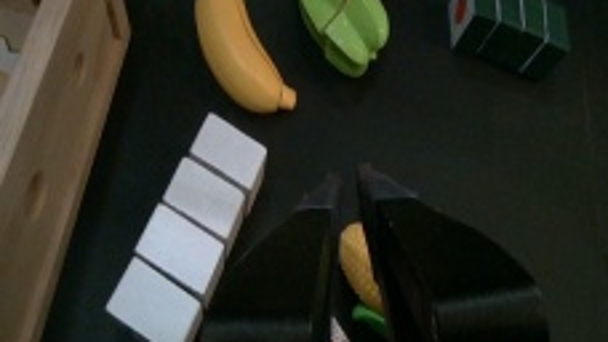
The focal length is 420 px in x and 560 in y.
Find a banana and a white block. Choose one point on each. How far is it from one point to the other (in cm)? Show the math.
Banana: at (233, 52), depth ~ 26.4 cm
White block: at (145, 303), depth ~ 19.4 cm
Gap across the image ~ 10.0 cm
Depth gap = 26.4 - 19.4 = 7.0 cm
Straight-line distance = sqrt(gap across the image**2 + depth gap**2) = sqrt(10.0**2 + 7.0**2) = 12.2 cm
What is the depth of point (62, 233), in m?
0.215
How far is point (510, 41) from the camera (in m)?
0.332
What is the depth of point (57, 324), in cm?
21.6
